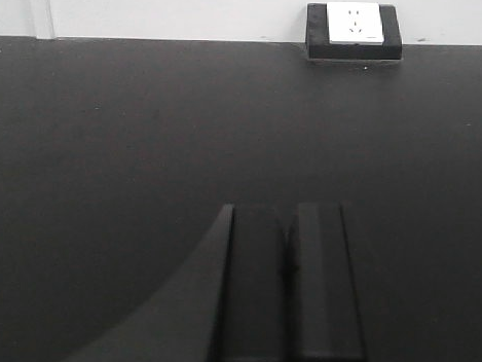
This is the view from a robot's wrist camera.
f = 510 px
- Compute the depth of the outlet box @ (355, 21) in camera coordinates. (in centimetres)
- Close to 80.5 cm.
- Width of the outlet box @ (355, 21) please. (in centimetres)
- It's about 8.5 cm across.
